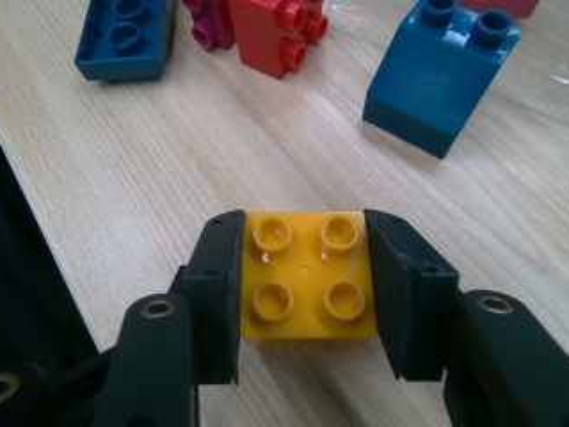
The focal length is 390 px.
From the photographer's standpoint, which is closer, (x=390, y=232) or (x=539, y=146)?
(x=390, y=232)

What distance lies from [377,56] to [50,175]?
0.13 m

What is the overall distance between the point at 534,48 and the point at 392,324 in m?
0.13

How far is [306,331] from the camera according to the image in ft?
0.27

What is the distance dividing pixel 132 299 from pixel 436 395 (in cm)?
9.1

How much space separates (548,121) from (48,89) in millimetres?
189

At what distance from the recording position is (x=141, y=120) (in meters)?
0.14

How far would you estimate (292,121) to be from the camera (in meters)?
0.14

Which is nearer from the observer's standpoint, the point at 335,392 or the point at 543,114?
the point at 335,392

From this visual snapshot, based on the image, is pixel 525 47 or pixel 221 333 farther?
pixel 525 47

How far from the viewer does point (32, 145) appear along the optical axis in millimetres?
143

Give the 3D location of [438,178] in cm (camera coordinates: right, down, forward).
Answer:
(5.0, -1.1, 12.8)

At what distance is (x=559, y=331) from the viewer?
10.7cm

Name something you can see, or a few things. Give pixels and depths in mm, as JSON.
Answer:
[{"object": "yellow brick", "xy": [308, 276], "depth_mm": 86}, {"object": "flat dark blue brick", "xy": [121, 41], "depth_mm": 152}, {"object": "magenta brick", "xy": [208, 22], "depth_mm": 145}, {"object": "tall blue brick", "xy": [438, 80], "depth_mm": 117}, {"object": "wooden desk", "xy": [116, 178], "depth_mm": 135}, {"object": "red brick", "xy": [272, 31], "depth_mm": 129}]

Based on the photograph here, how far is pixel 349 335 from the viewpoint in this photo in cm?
8.2

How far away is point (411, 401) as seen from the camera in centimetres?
10.2

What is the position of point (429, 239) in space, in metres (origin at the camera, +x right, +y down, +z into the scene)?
(0.044, 0.008, 0.120)

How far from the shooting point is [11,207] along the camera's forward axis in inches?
8.22
